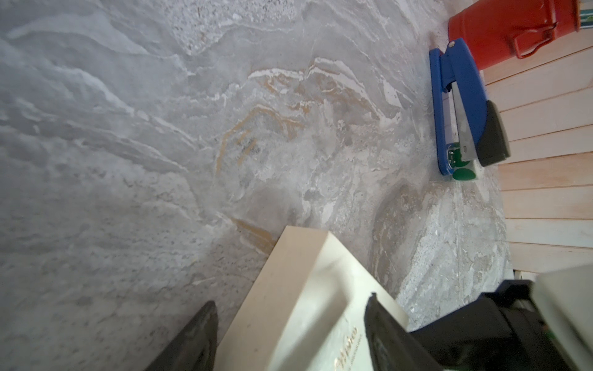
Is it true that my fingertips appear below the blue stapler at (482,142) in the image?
yes

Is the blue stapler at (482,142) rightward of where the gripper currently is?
yes

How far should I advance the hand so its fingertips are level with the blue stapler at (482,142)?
171 mm

